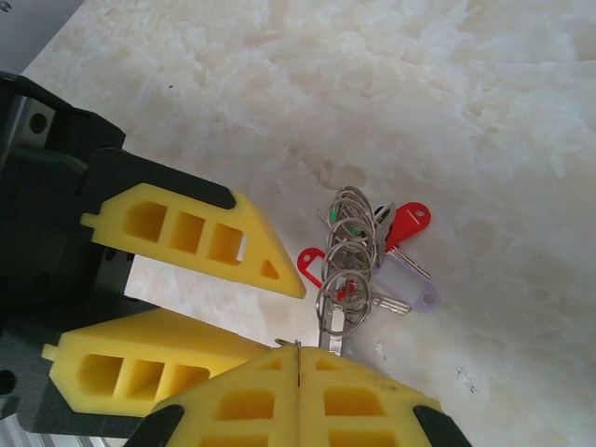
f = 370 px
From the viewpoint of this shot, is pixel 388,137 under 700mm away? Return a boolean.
True

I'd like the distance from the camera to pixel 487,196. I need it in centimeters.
Estimated at 24.6cm.

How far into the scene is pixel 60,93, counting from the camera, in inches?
Its depth is about 18.6in.

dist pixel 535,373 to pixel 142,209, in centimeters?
Just about 22.4cm.

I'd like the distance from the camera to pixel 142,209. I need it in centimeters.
It's about 10.4cm away.

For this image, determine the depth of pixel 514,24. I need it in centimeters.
The depth is 28.0cm.

